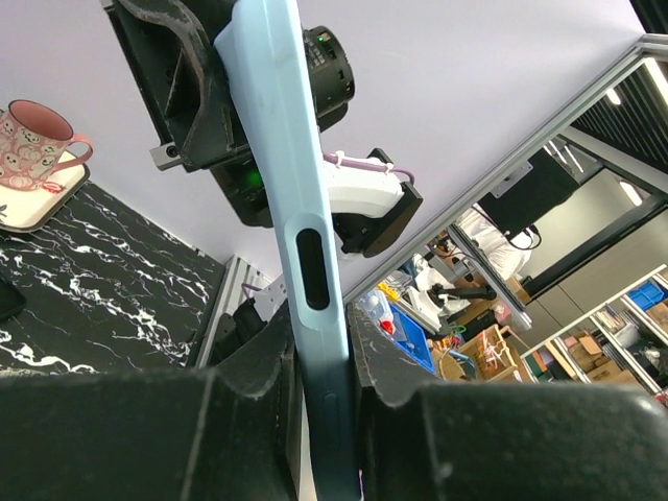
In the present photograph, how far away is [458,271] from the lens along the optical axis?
113.7 cm

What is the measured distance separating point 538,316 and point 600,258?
34.59 inches

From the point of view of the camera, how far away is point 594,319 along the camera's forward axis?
12.412ft

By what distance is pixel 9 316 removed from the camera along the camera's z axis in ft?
1.70

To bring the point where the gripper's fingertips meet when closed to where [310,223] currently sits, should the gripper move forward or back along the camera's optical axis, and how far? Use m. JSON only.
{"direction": "back", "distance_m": 0.064}

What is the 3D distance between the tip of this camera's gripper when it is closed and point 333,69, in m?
0.20

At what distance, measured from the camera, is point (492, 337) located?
12.351ft

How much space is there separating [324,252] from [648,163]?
5.57 meters

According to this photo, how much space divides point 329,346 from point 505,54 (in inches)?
34.03

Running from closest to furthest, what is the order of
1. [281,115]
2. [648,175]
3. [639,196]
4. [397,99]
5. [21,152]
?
[281,115] → [21,152] → [397,99] → [648,175] → [639,196]

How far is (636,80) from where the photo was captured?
3.58 metres

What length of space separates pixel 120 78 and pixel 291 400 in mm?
871

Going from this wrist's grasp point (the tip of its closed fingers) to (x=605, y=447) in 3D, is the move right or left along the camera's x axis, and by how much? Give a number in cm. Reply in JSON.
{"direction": "right", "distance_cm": 2.3}

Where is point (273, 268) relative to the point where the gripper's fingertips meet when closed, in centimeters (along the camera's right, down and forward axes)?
(-15.4, 1.7, 88.7)

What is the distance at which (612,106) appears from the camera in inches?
164.25

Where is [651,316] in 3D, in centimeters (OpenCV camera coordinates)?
(269.8, 53.2, 343.2)

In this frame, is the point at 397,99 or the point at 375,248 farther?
the point at 397,99

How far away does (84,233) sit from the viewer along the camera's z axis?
70.2cm

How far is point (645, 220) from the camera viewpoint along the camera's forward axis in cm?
405.9

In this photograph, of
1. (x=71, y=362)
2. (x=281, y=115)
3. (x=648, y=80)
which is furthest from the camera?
(x=648, y=80)

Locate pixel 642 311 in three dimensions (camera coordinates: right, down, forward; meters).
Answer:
(2.658, 0.495, 3.484)

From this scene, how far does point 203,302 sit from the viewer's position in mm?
806

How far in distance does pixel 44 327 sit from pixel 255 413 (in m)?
0.63

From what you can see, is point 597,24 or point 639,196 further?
point 639,196

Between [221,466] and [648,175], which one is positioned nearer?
[221,466]

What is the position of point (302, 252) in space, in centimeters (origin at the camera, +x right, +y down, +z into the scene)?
(-0.7, 0.0, 8.8)

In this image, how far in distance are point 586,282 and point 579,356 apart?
857 mm
